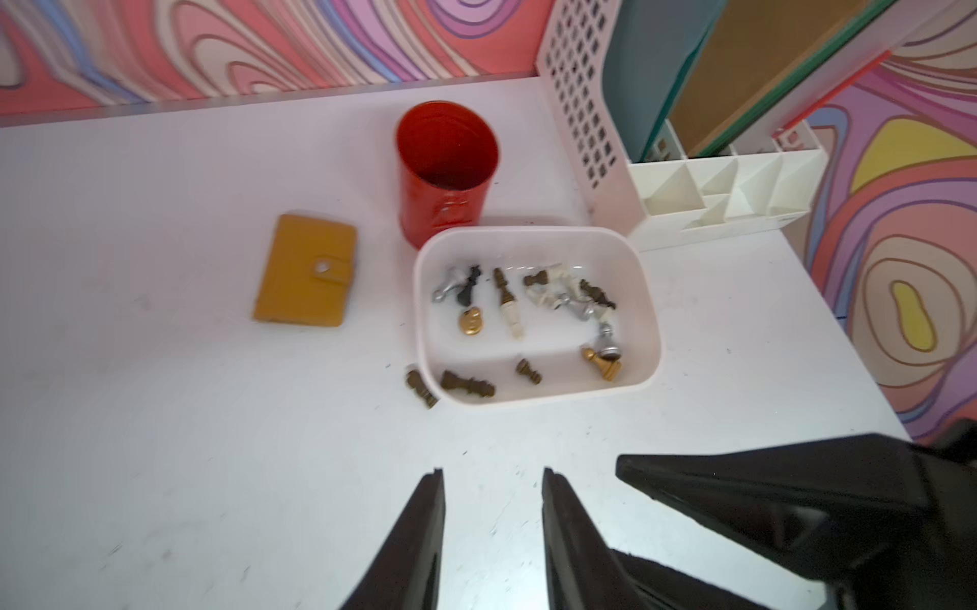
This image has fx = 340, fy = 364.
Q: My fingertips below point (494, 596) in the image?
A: No.
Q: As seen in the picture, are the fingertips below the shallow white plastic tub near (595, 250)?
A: Yes.
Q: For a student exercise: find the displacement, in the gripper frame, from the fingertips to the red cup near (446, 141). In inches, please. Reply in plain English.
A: Should be 1.8 inches left, 2.6 inches up and 12.7 inches forward.
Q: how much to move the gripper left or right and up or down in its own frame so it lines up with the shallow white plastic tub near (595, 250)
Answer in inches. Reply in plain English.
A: The sideways and vertical offset from the gripper's axis to the shallow white plastic tub near (595, 250) is 4.9 inches right and 1.8 inches down.
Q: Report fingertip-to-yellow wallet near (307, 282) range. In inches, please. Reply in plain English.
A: 12.1 inches in a straight line.
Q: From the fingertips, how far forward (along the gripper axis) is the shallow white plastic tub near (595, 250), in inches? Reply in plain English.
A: Approx. 12.6 inches.
